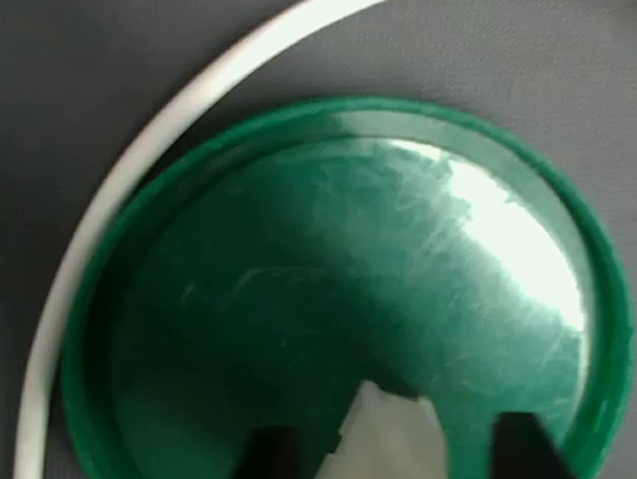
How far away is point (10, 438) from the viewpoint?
0.490 feet

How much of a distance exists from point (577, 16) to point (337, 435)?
0.08 metres

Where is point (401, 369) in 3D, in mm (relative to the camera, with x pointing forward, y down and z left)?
(144, 21, -14)

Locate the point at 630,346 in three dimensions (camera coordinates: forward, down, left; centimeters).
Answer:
(14.2, 1.7, -5.1)

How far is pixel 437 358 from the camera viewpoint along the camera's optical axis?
0.14m

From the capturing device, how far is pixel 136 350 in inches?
5.58

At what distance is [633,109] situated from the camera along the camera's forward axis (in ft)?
0.44

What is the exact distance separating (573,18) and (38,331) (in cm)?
9.3

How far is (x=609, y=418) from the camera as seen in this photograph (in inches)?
5.80

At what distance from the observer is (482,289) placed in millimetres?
141

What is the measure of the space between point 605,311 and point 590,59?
4.1cm

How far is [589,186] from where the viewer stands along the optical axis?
0.451 feet

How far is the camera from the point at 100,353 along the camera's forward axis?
0.14m

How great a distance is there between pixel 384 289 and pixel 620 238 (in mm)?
39

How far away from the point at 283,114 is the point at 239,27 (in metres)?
0.01

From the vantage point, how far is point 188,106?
0.429ft

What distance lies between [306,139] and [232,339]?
0.112ft

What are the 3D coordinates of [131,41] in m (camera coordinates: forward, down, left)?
(0.129, -0.028, 0.027)
